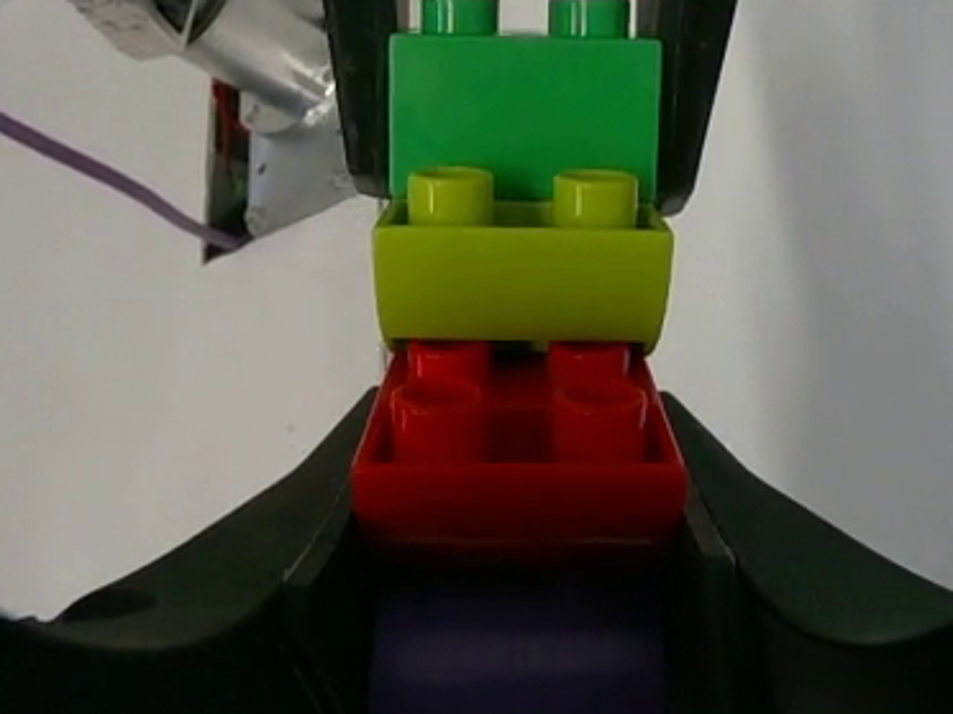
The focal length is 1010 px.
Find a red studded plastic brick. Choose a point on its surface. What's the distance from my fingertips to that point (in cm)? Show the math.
Where the fingertips would meet: pixel (519, 417), depth ≈ 14.9 cm
Red studded plastic brick: pixel (516, 449), depth ≈ 10.4 cm
Ahead = object depth - fingertip depth = 10.4 - 14.9 = -4.5 cm
Right of the fingertips ≈ 0.0 cm
Down from the fingertips ≈ -0.3 cm
Straight-line distance = sqrt(ahead^2 + right^2 + down^2) = sqrt((-4.5)^2 + 0.0^2 + (-0.3)^2) = 4.5 cm
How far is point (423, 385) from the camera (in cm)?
10.7
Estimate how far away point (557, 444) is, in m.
0.102
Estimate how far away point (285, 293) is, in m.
0.517
